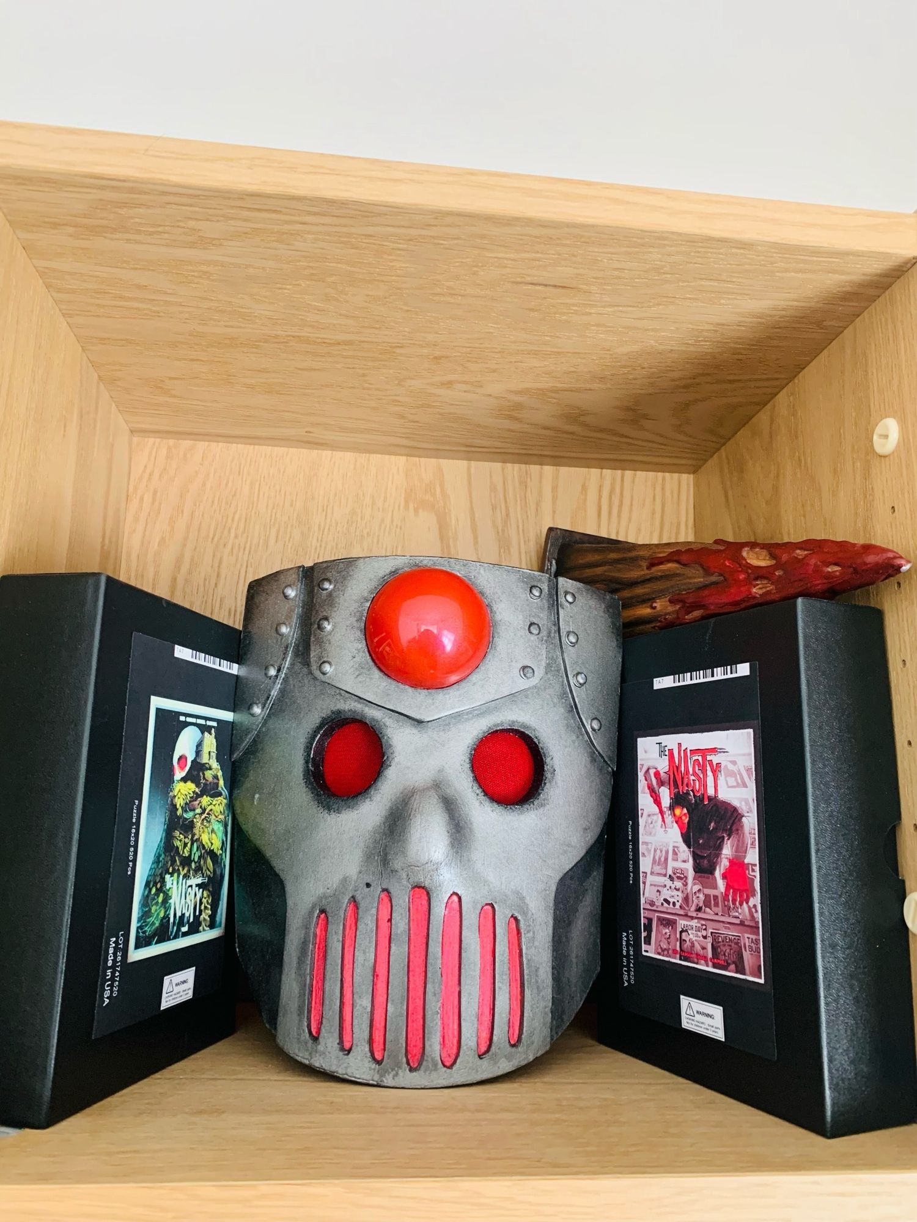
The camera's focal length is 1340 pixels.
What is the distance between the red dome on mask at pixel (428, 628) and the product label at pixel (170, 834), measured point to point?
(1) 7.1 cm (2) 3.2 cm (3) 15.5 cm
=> (3) 15.5 cm
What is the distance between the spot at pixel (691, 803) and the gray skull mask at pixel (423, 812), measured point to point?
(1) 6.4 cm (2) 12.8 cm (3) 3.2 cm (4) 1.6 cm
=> (2) 12.8 cm
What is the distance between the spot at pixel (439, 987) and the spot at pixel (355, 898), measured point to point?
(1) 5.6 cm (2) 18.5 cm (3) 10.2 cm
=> (1) 5.6 cm
